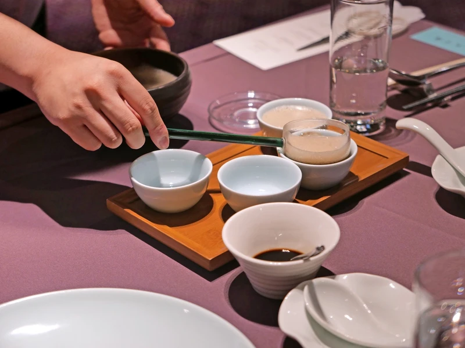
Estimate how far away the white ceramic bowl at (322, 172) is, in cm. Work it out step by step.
Endpoints: (278, 155), (357, 145)
Actual size ≈ 8.1 cm
Size in pixels = √((357 − 278)² + (155 − 145)²) = 80 px
Focal length ≈ 1010 px
Depth = focal length × actual size ÷ size in pixels = 1010 × 8.1 ÷ 80 = 102.3 cm
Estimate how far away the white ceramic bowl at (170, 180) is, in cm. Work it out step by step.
Endpoints: (129, 171), (211, 171)
Actual size ≈ 8.1 cm
Size in pixels = 211 − 129 = 82 px
Depth = focal length × actual size ÷ size in pixels = 1010 × 8.1 ÷ 82 = 99.8 cm
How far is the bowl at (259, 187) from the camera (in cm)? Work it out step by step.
Endpoints: (219, 188), (301, 172)
Actual size ≈ 8.0 cm
Size in pixels = √((301 − 219)² + (188 − 172)²) = 84 px
Depth = focal length × actual size ÷ size in pixels = 1010 × 8.0 ÷ 84 = 96.2 cm
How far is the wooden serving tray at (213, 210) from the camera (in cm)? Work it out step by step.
Endpoints: (107, 207), (408, 156)
Actual size ≈ 31.2 cm
Size in pixels = √((408 − 107)² + (207 − 156)²) = 305 px
Depth = focal length × actual size ÷ size in pixels = 1010 × 31.2 ÷ 305 = 103.3 cm
